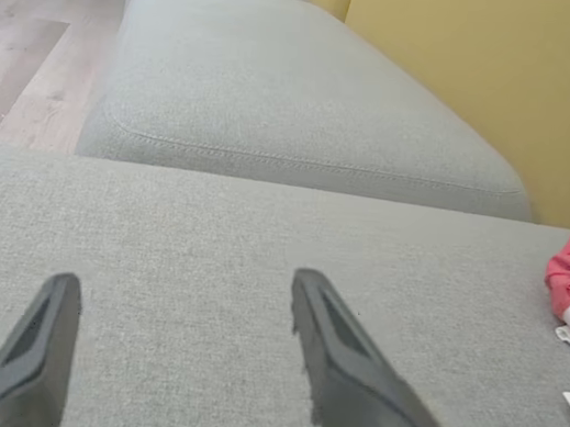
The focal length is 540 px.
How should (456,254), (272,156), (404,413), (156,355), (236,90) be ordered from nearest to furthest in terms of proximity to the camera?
(404,413)
(156,355)
(456,254)
(272,156)
(236,90)

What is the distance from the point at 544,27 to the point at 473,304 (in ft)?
2.029

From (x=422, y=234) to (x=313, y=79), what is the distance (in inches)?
16.05

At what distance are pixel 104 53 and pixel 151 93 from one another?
1.458 meters

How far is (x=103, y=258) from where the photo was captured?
0.955ft

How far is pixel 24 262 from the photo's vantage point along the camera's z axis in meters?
0.270

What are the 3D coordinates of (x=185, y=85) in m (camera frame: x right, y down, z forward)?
(-0.123, -0.159, 0.660)

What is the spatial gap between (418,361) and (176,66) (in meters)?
0.554

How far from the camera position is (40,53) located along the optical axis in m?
1.738

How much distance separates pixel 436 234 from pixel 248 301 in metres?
0.195

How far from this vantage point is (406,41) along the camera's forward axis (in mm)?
1207

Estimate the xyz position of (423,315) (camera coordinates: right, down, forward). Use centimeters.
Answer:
(7.7, 5.9, 32.2)

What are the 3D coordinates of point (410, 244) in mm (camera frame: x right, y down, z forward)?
(87, 22, 404)

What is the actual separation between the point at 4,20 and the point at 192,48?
5.244 ft

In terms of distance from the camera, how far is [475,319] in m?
0.332

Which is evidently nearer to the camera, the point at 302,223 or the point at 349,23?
the point at 302,223

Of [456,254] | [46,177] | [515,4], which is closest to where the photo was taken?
[46,177]

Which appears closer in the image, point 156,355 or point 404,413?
point 404,413

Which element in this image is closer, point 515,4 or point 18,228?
point 18,228

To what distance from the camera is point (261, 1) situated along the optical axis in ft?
4.242

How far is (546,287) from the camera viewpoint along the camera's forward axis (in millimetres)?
394

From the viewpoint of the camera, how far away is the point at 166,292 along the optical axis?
0.922 feet

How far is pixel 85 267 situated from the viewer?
0.922 ft
